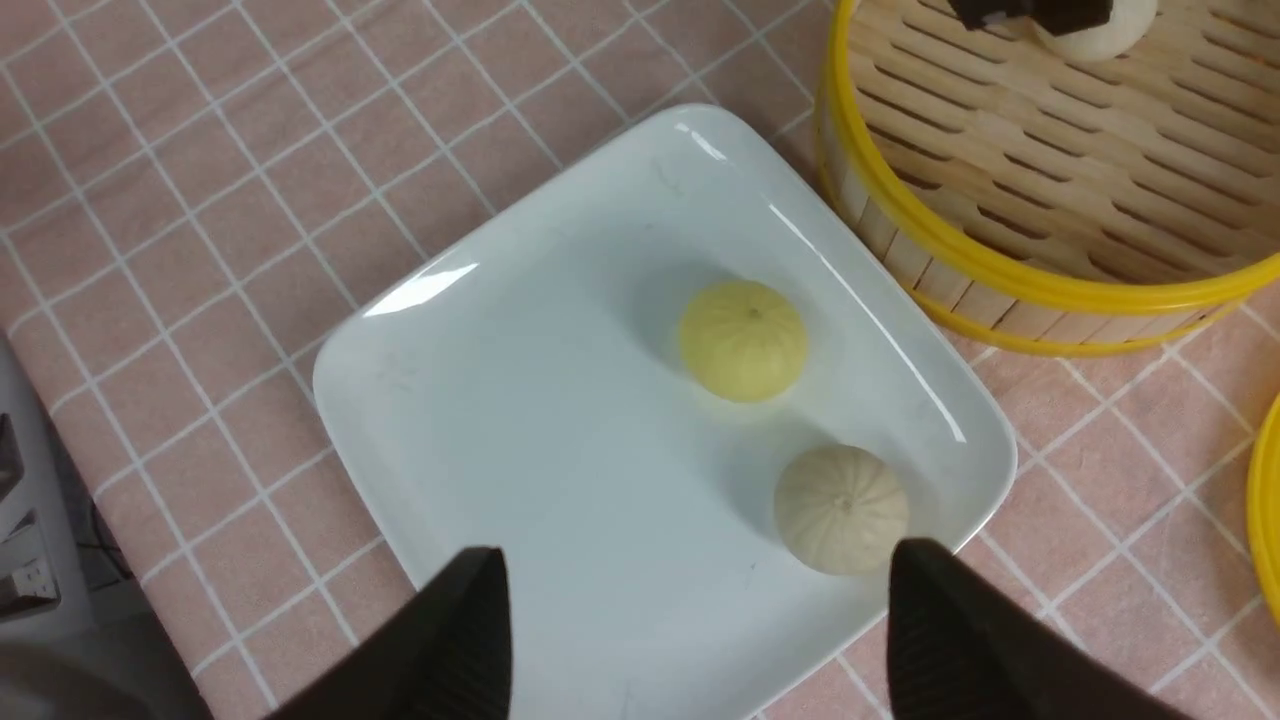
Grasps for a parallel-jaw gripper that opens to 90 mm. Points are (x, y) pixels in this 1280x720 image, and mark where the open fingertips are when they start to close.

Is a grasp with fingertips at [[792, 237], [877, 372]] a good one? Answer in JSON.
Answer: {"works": false, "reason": "misses"}

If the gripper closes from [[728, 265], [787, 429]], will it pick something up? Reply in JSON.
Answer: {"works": true}

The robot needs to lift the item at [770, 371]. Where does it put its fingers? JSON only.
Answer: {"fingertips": [[656, 348], [827, 350]]}

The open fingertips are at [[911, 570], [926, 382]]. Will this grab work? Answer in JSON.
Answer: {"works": false, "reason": "slips"}

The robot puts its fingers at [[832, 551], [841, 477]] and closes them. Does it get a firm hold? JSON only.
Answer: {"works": false, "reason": "too_narrow"}

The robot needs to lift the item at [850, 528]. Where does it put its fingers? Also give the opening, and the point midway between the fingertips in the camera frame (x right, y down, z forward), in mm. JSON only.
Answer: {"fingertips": [[759, 466], [914, 561]], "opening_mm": 74, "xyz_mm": [74, 57, 381]}

